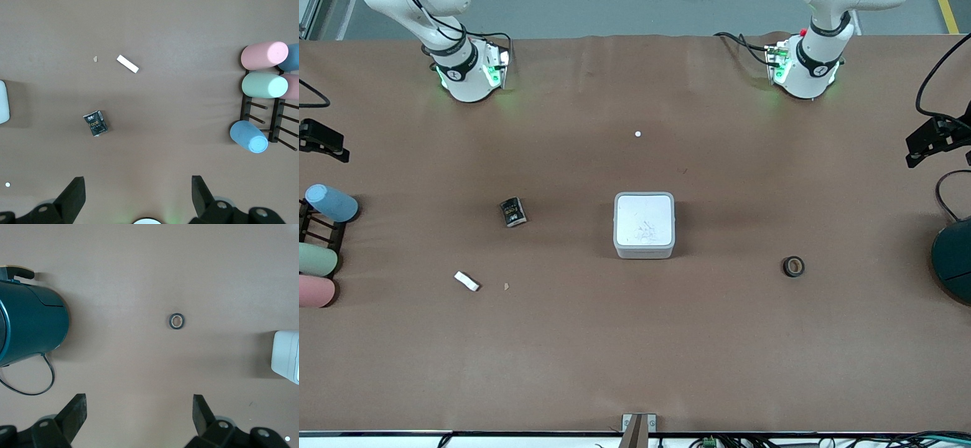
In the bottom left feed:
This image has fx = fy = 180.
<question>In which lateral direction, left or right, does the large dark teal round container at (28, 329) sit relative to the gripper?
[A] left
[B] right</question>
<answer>[A] left</answer>
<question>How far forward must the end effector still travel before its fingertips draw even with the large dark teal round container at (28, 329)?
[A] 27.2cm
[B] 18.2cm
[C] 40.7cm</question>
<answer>[A] 27.2cm</answer>
